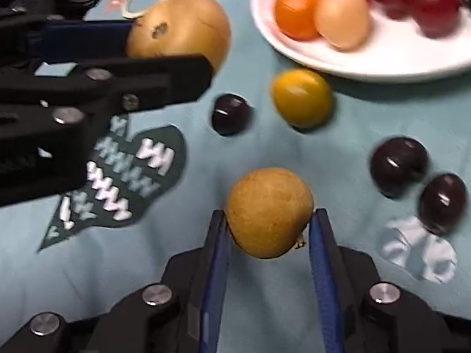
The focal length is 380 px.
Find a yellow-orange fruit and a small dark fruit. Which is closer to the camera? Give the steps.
Yellow-orange fruit: at (302, 98), depth ~ 24.7 cm
Small dark fruit: at (231, 114), depth ~ 27.5 cm
Depths: 24.7 < 27.5
Answer: yellow-orange fruit
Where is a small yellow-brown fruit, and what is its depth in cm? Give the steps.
Location: (269, 211)
Endpoints: (248, 254), (285, 168)
Apparent span = sqrt((285 - 248)**2 + (254 - 168)**2) = 94 px
Physical span ~ 2.9 cm
Distance = focal length * physical span / apparent span = 380 * 2.9 / 94 = 11.7 cm
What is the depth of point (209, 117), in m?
0.30
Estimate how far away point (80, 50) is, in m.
0.15
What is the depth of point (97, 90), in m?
0.10
